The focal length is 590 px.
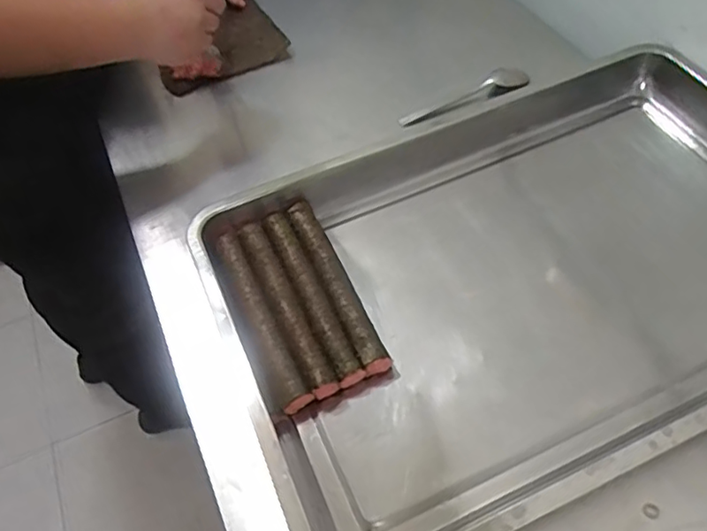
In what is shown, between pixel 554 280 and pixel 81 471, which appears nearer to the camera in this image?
pixel 554 280

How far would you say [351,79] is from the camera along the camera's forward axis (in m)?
0.778

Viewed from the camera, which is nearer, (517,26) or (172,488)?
(517,26)

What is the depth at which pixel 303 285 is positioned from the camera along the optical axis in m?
0.556

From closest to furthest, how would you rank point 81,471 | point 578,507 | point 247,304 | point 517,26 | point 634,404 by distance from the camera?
point 578,507
point 634,404
point 247,304
point 517,26
point 81,471

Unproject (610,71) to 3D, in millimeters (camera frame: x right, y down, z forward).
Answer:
(293, -221, 671)

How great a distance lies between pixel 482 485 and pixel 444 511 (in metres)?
0.037

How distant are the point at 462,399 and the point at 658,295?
0.703 feet

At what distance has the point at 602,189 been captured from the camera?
61.0 centimetres

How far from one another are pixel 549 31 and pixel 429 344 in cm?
50.6

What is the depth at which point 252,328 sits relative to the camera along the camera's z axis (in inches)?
21.09

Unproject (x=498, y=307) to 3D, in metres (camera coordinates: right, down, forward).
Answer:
(0.137, 0.040, 0.555)

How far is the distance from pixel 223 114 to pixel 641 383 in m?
0.538

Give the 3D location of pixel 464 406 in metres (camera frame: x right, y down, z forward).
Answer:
(0.095, 0.121, 0.504)

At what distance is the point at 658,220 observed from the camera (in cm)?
58.6

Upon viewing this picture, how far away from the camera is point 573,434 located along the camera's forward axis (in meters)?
0.480

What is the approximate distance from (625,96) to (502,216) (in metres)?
0.230

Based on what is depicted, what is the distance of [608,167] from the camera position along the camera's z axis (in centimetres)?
62.6

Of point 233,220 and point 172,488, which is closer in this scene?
point 233,220

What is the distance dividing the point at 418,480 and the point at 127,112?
0.572 m

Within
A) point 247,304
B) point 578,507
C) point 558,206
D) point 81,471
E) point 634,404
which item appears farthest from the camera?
point 81,471

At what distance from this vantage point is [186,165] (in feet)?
2.372

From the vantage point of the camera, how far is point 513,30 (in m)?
0.815
